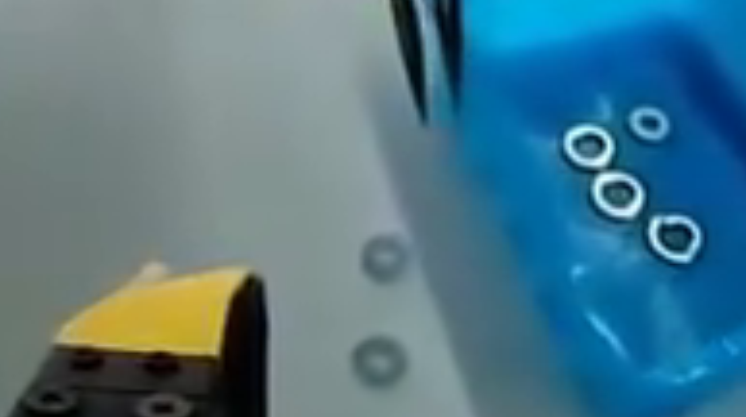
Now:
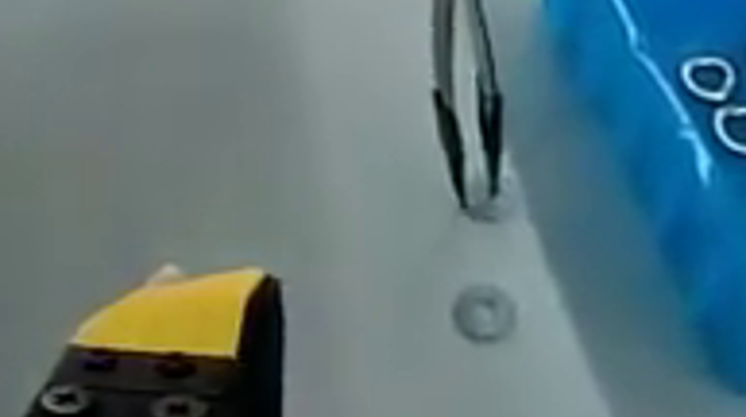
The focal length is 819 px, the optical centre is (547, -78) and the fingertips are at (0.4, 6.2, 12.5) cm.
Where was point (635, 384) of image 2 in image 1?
out of view
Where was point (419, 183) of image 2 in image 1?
[326, 235]
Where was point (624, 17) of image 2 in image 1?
[511, 92]
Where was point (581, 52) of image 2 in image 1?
[470, 125]
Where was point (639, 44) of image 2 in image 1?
[524, 117]
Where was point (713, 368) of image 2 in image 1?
[587, 415]
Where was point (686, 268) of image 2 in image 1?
[562, 323]
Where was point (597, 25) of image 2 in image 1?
[485, 100]
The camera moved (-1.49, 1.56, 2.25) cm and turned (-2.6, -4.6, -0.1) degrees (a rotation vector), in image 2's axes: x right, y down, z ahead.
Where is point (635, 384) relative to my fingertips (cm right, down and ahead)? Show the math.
Same point in image 1: out of view, so can't triangulate
Estimated depth ≈ 17.9 cm
Right of the camera ≈ 2.2 cm
Down from the camera ≈ 11.5 cm
Offset = (right, down, depth) - fingertips = (2.2, 11.5, 17.9) - (0.4, 6.2, 12.5) = (1.8, 5.3, 5.4) cm
Would the fingertips close on that exact spot? no
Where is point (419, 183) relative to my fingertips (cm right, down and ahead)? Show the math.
Same point in image 1: (326, 235)
Lens distortion: too large to triangulate
Estimated depth ≈ 22.3 cm
Right of the camera ≈ -3.6 cm
Down from the camera ≈ 7.5 cm
Offset = (right, down, depth) - fingertips = (-3.6, 7.5, 22.3) - (0.4, 6.2, 12.5) = (-4.0, 1.3, 9.8) cm
Would the fingertips close on that exact spot? no
